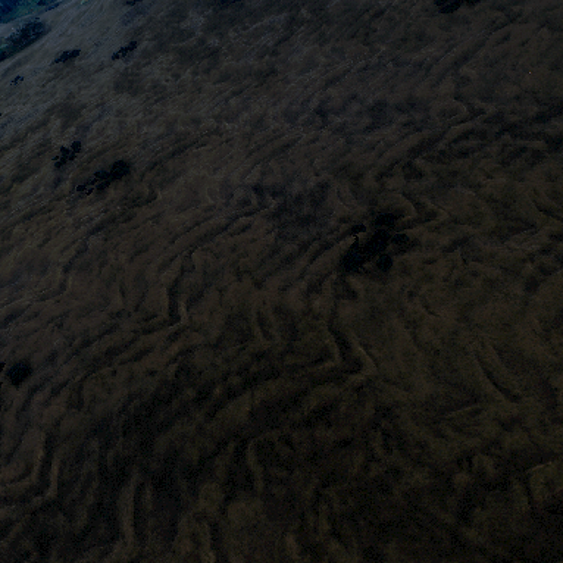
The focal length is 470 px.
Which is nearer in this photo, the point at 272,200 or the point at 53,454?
the point at 53,454

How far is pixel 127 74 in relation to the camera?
28.0 feet

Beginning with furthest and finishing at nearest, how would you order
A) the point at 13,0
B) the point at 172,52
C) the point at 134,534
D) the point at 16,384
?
the point at 13,0 > the point at 172,52 > the point at 16,384 > the point at 134,534

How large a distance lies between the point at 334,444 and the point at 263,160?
10.8 feet

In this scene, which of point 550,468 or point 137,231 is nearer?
point 550,468

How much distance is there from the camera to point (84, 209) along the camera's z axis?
5.20m

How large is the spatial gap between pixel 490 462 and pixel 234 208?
9.80 ft

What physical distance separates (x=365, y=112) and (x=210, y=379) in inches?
131

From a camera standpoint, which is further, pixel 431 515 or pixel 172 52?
pixel 172 52

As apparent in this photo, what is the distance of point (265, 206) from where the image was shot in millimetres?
4264

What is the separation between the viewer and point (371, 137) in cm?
460

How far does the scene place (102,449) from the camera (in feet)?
8.89

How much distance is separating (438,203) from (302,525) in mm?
2510

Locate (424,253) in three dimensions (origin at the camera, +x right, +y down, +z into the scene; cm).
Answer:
(93, -17, 327)

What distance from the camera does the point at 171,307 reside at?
354cm

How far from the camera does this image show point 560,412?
2270 mm

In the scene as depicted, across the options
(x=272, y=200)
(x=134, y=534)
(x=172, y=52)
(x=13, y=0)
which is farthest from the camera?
(x=13, y=0)

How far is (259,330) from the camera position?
10.2 ft

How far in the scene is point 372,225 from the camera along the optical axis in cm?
365

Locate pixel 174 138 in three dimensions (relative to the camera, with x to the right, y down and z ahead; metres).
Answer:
(-1.38, -1.76, 5.97)

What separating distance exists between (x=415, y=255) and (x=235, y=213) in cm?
170

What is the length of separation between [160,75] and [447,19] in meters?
4.47

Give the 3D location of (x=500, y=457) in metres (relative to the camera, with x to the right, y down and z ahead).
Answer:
(0.98, 0.81, 2.18)
